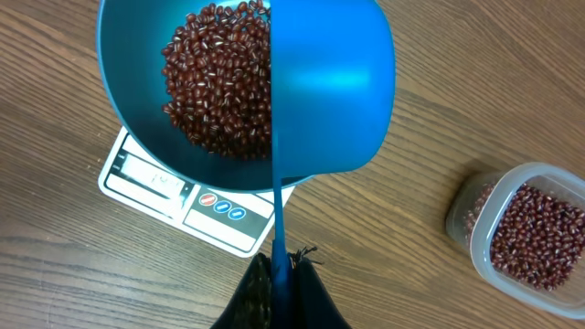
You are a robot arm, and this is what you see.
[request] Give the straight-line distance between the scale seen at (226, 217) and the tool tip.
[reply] 184 mm.
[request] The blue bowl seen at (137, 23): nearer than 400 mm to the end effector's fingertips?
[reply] Yes.
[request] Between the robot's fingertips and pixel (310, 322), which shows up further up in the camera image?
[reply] The robot's fingertips.
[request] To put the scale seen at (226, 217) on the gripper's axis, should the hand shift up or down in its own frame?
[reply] Down.
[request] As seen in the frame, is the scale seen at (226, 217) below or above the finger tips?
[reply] Above.
